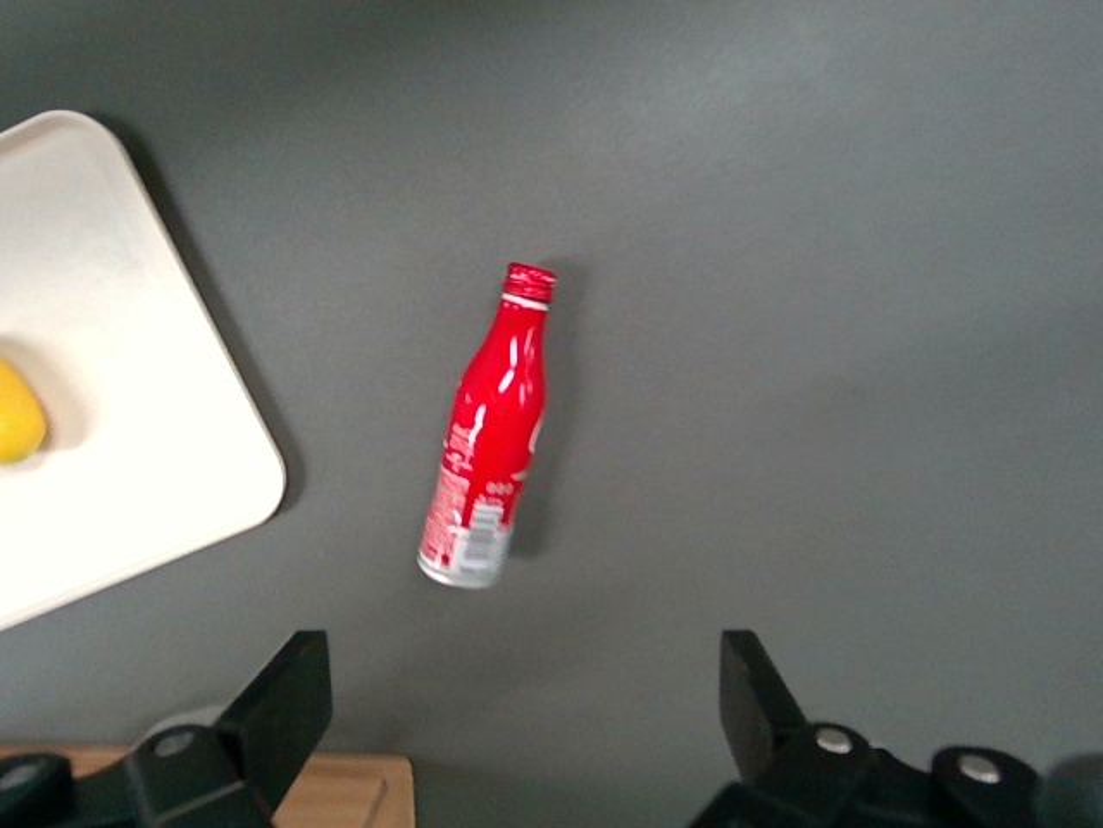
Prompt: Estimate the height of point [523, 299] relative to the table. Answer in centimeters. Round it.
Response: It's 4 centimetres up.

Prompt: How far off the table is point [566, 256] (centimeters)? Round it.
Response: Its height is 0 centimetres.

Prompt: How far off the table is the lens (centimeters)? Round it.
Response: The camera is at 41 centimetres.

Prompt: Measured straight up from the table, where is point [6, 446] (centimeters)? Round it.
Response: It's 3 centimetres up.

